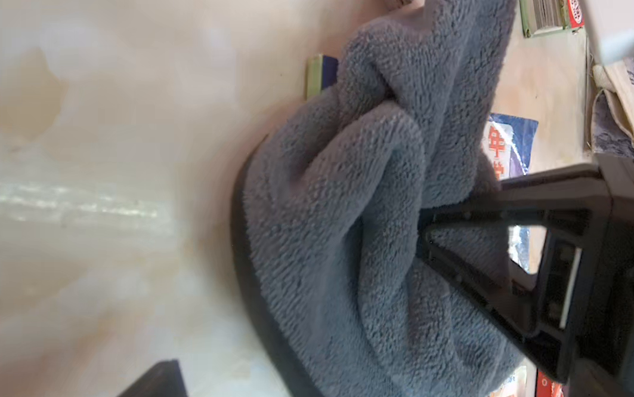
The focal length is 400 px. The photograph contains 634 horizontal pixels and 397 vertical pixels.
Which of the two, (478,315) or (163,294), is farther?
(478,315)

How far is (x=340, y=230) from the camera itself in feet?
0.409

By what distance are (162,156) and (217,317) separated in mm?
51

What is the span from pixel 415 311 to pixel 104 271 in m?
0.099

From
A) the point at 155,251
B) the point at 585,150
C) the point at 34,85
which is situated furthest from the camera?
the point at 585,150

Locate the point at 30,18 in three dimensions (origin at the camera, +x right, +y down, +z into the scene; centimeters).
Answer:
(-6.8, -4.1, 10.4)

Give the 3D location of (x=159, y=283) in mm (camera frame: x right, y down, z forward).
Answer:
(-44, 22, 128)

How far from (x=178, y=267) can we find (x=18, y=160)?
0.047 metres

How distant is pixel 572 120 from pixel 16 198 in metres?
0.457

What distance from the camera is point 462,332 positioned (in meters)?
0.152

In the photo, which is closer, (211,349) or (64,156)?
(64,156)

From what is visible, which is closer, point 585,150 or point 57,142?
point 57,142

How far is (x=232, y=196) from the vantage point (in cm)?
14.0

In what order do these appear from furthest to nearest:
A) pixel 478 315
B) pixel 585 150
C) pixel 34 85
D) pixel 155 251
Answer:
1. pixel 585 150
2. pixel 478 315
3. pixel 155 251
4. pixel 34 85

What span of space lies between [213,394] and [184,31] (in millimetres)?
107

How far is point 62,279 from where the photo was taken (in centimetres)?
11.3

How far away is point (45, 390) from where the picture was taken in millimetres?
113

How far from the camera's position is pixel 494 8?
0.389 ft

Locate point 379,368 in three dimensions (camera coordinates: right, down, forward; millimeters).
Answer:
(25, 60, 158)

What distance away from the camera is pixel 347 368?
15.0 centimetres

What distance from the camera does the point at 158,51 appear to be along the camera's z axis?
0.123m

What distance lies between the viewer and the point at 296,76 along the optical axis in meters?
0.155

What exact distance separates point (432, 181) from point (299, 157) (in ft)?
0.159
